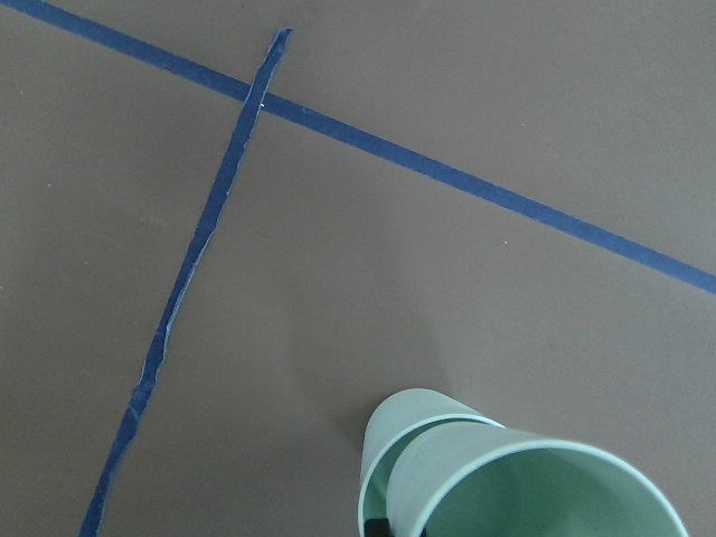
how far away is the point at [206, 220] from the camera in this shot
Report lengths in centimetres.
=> 27.2 centimetres
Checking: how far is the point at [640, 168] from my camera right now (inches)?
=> 11.3 inches
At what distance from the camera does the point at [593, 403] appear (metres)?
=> 0.289 metres
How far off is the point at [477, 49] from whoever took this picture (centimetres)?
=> 28.0 centimetres
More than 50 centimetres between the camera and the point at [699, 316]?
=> no
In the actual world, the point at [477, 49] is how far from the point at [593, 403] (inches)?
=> 8.0 inches
